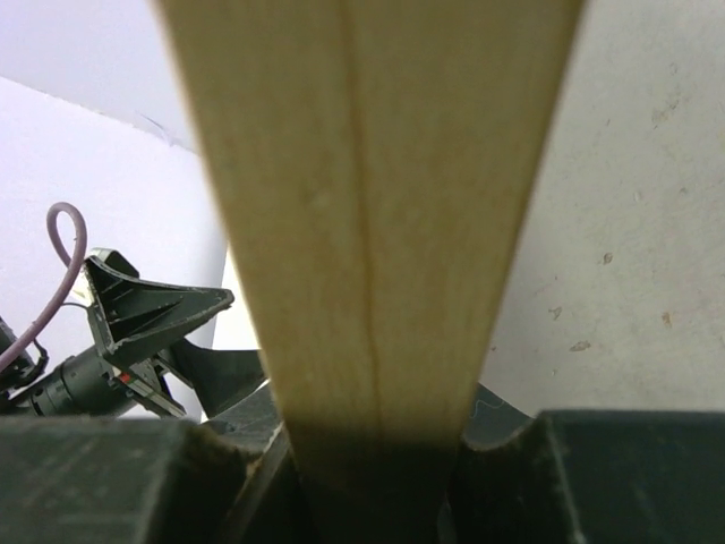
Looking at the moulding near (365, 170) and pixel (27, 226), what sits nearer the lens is the moulding near (365, 170).
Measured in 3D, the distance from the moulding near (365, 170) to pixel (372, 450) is 1.7 in.
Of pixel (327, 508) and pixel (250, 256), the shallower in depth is pixel (250, 256).
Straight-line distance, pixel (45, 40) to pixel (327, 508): 35.1 in.
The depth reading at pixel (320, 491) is 3.0 in.
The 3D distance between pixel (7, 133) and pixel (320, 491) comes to 34.9 in.
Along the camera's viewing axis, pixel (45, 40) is 29.2 in out.
